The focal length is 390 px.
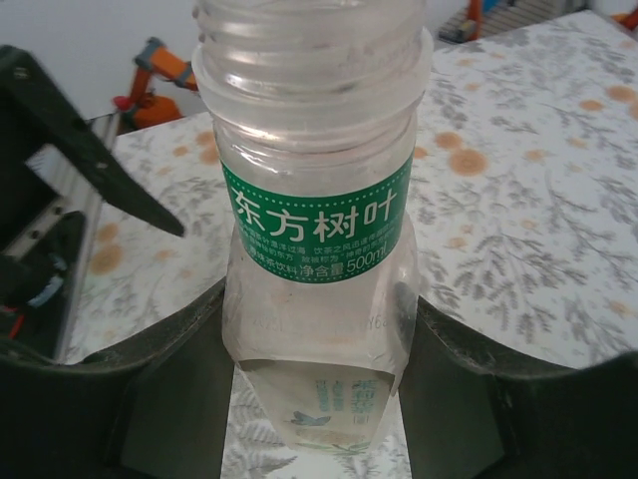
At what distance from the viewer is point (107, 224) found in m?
0.461

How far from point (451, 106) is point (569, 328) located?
297 mm

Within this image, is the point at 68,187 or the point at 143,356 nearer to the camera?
the point at 143,356

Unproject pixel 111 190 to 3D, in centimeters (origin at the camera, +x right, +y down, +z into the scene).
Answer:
(-12.5, -2.9, 23.3)

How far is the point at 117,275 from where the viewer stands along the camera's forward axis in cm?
41.1

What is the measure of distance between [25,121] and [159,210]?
83 millimetres

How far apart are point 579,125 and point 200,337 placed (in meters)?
0.477

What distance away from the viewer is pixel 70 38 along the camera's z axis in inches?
20.39

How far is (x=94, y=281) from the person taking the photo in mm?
410

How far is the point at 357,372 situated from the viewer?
0.106m

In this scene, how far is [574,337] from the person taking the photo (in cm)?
29.4

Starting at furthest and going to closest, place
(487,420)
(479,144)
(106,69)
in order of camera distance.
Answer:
(106,69) > (479,144) > (487,420)

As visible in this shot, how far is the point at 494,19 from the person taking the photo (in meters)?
0.611

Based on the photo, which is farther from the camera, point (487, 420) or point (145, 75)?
point (145, 75)

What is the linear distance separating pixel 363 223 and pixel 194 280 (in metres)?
0.340

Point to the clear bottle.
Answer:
(319, 249)

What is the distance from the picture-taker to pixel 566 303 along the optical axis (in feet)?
1.018

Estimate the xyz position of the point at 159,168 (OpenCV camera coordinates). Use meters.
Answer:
(-0.209, -0.091, 0.508)
